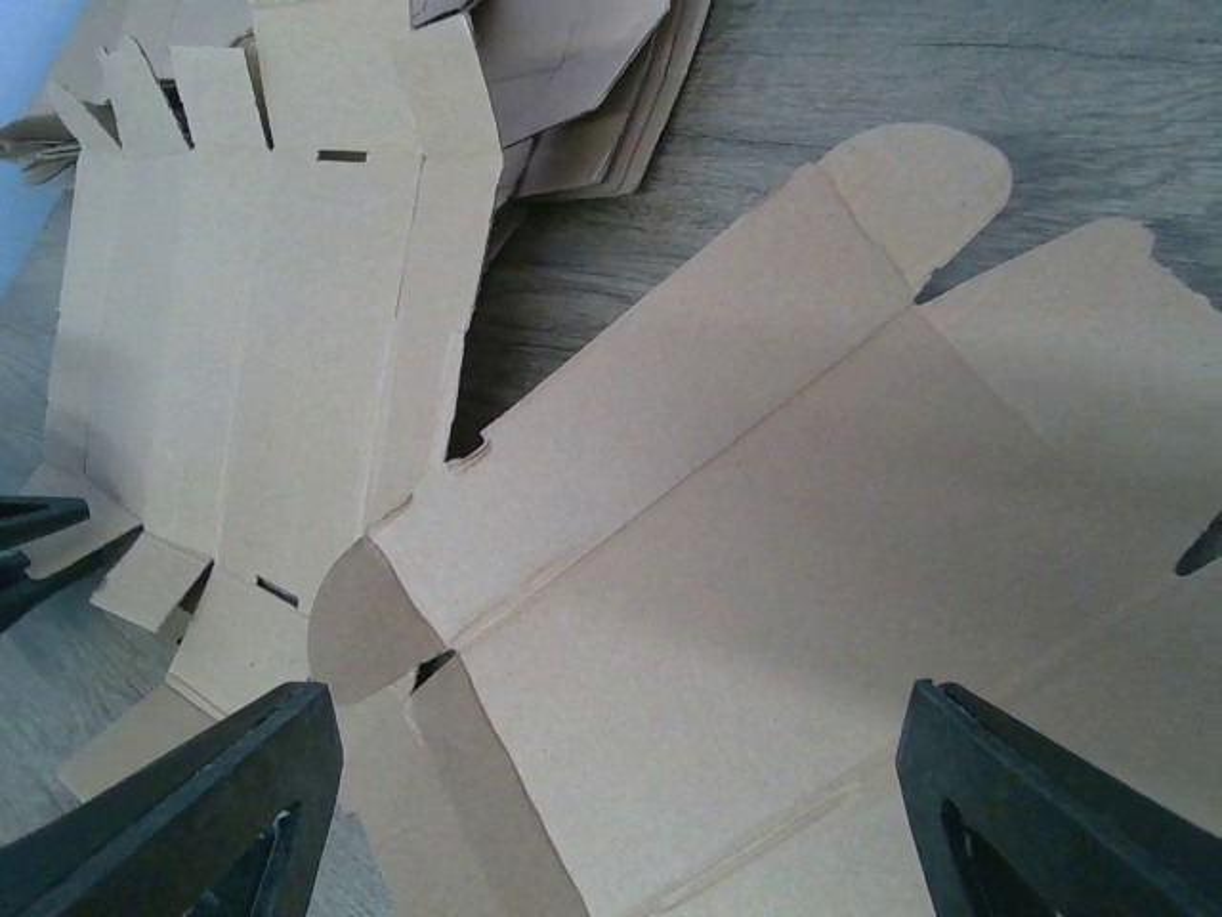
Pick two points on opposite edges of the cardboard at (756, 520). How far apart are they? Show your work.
Actual span: about 23.8 cm
Opposite edges: (388, 520), (1207, 520)
Span in the image = 1207 - 388 = 819 px
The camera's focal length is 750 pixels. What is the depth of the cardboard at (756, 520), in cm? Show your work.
Distance from the camera = focal length * actual span / span in the image = 750 * 23.8 / 819 = 21.8 cm
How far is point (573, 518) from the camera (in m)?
0.25
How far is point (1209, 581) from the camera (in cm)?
17.3
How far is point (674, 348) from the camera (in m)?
0.24
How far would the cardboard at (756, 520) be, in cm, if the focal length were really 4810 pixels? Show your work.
Distance from the camera = focal length * actual span / span in the image = 4810 * 23.8 / 819 = 139.8 cm
